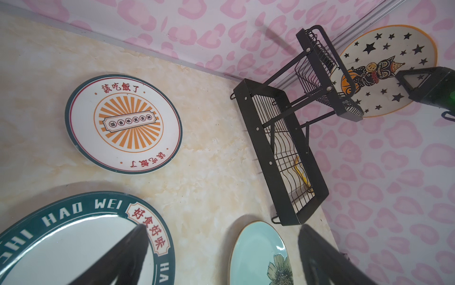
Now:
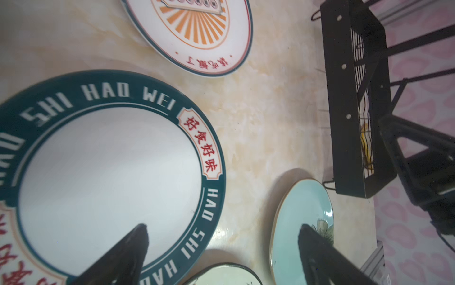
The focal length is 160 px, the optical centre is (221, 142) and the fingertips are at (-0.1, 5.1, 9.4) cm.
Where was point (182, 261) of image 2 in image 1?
out of view
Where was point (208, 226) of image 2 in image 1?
out of view
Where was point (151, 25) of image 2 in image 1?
[99, 150]
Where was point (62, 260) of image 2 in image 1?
out of view
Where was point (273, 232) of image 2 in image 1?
[229, 283]
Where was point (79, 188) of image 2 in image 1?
out of view
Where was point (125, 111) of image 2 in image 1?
[79, 223]
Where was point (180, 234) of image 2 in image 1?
out of view
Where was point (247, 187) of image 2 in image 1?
[199, 249]
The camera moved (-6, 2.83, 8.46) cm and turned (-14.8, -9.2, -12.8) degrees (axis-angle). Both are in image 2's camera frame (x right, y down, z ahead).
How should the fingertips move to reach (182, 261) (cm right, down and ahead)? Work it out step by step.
Same point in image 1: out of view, so can't triangulate
Depth ≈ 16.8 cm
Right of the camera ≈ -4.1 cm
Down from the camera ≈ 11.7 cm
Offset = (right, down, depth) − fingertips = (-4.1, 11.7, 16.8) − (-0.1, 5.1, 9.4) = (-4.0, 6.6, 7.4) cm
Between the fingers? no
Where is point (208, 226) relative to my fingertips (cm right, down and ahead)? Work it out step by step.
Same point in image 1: out of view, so can't triangulate
Depth ≈ 18.5 cm
Right of the camera ≈ -1.5 cm
Down from the camera ≈ 9.1 cm
Offset = (right, down, depth) − fingertips = (-1.5, 9.1, 18.5) − (-0.1, 5.1, 9.4) = (-1.4, 4.0, 9.1) cm
Between the fingers? no
